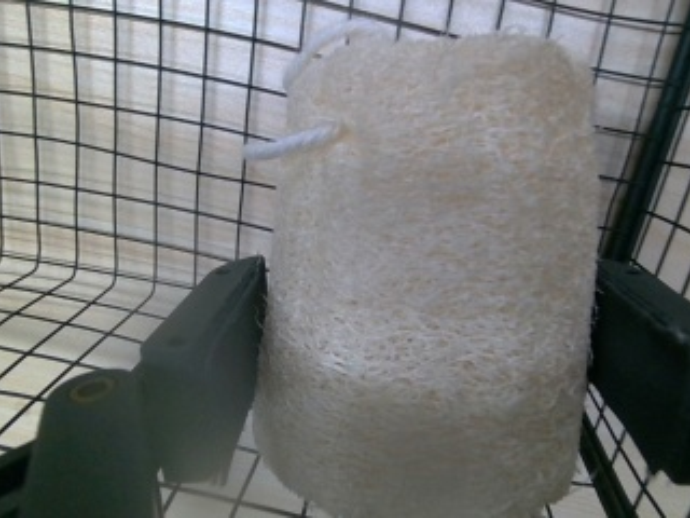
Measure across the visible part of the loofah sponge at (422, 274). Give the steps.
Actual size ≈ 4.7 cm
Opposite edges: (273, 262), (591, 289)
Apparent size = √((591 - 273)² + (289 - 262)²) = 319 px
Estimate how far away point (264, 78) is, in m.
0.13
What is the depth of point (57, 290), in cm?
15.7
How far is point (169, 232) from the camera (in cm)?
14.6
